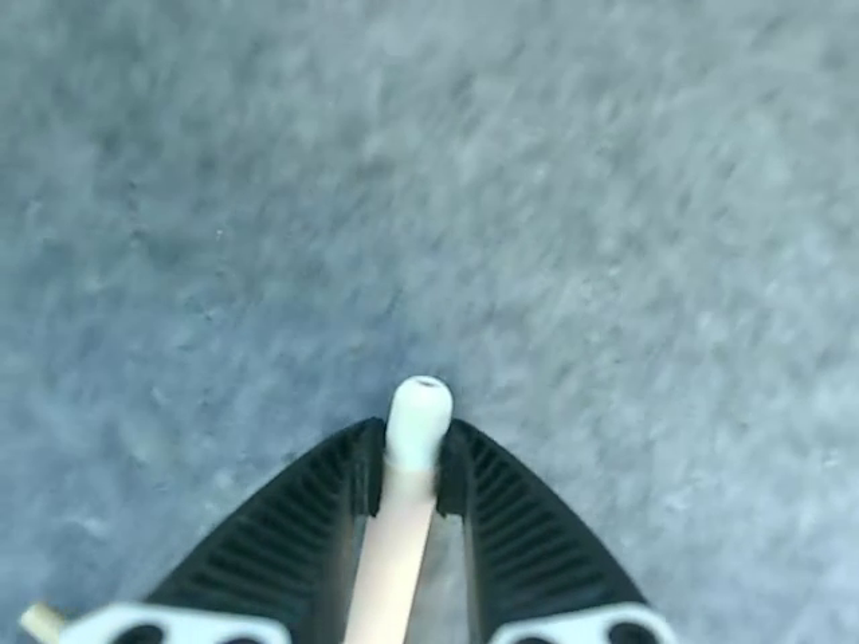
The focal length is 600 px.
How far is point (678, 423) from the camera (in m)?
0.12
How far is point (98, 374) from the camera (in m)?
0.13
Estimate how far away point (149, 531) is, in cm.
13.5
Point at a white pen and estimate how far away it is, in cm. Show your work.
Position in the image: (419, 408)
Edges: (380, 508), (430, 519)
Span in the image = √((430 - 380)² + (519 - 508)²) = 51 px
Actual span ≈ 1.0 cm
Depth = focal length × actual span / span in the image = 600 × 1.0 / 51 = 11.8 cm
